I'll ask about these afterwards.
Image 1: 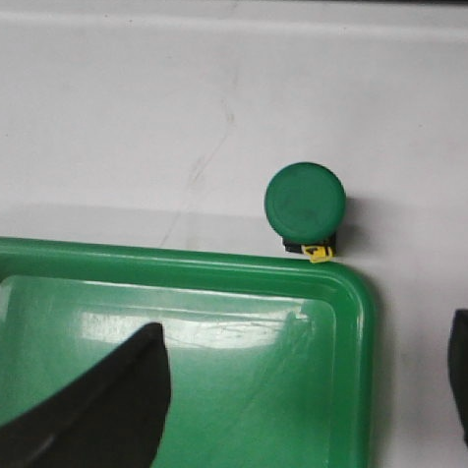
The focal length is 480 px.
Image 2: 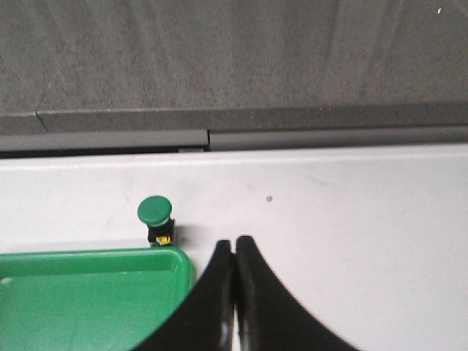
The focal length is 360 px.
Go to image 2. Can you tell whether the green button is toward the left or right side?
left
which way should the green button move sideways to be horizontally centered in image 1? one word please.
left
